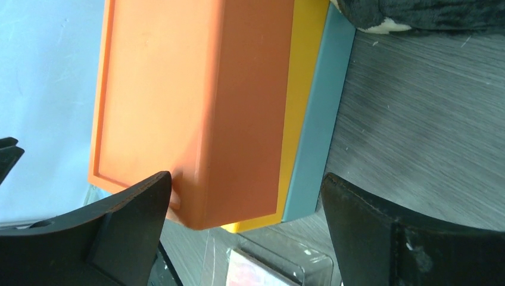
Projected onto the approach axis, the distance from the fingertips to the orange lid comes to 3 centimetres.
Lining my fingers up with the orange lid takes a sideways move of 3 centimetres to the left.
